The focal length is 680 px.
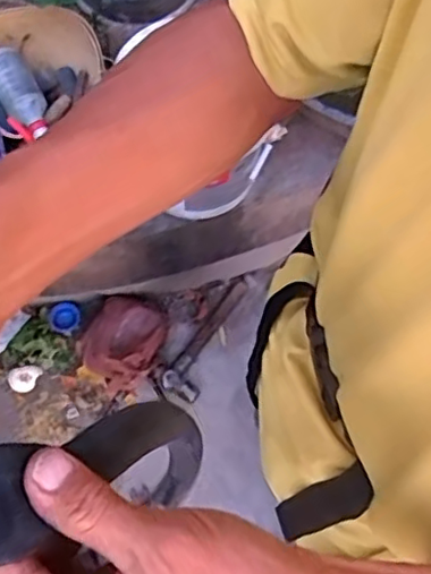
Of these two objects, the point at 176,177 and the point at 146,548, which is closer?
the point at 146,548

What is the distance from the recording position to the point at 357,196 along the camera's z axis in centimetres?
37.9

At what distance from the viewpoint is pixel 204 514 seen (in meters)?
0.29

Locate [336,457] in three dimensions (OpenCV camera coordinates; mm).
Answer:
(80, 112, 467)

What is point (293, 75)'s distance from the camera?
38.4cm

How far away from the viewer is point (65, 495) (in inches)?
11.01

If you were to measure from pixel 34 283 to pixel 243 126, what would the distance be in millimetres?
153

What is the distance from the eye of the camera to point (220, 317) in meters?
1.53

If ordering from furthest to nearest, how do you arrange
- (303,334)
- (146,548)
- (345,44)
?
(303,334)
(345,44)
(146,548)

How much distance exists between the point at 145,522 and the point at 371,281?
17.7 cm

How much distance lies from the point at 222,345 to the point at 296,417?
37.83 inches

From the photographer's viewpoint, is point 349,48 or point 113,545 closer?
point 113,545

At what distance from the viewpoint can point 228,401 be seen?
1.46 metres

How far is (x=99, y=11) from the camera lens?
1.17m

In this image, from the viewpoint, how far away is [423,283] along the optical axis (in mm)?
321

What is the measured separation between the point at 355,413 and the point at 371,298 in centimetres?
7.8

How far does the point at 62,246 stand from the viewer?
1.047ft

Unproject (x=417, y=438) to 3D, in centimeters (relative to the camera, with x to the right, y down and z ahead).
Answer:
(10.2, 7.6, 35.7)

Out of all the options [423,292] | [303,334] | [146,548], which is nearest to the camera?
[146,548]

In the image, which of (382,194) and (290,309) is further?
(290,309)

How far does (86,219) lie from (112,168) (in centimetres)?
2.9

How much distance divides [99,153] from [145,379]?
113.6 centimetres

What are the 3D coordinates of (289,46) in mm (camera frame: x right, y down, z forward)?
(42, -134, 368)
